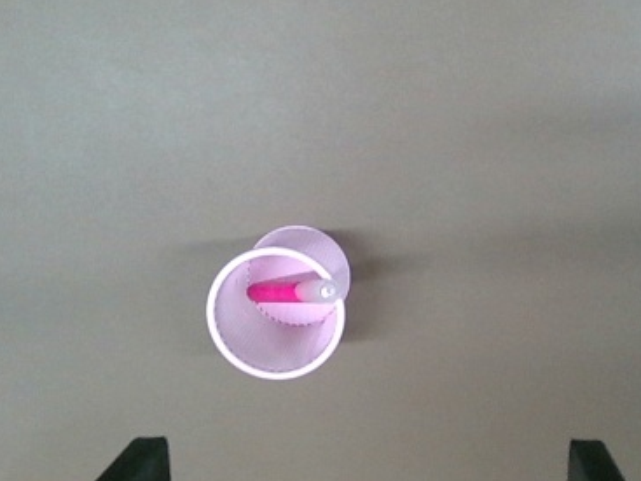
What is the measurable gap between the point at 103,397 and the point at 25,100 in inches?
9.64

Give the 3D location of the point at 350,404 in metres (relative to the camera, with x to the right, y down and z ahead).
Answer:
(0.026, 0.136, 0.566)

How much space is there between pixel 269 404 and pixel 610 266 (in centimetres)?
30.1

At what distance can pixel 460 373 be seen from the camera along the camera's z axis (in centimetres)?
55.0

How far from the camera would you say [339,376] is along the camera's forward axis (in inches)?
22.13

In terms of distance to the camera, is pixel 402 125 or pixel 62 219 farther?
pixel 62 219

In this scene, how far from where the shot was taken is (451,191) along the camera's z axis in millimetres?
522

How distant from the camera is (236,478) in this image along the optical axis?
0.590 meters

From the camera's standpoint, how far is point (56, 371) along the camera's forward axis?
23.18 inches

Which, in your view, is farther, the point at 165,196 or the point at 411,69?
the point at 165,196

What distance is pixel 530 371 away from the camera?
54.3 centimetres

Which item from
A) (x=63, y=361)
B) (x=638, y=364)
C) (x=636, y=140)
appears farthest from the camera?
(x=63, y=361)

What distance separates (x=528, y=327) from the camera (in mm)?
536

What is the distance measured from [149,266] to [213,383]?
0.109 m

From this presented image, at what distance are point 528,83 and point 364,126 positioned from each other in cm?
13.0

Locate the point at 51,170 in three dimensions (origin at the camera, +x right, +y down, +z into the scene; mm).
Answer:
(-207, -55, 557)

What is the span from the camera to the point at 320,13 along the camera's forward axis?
0.508m
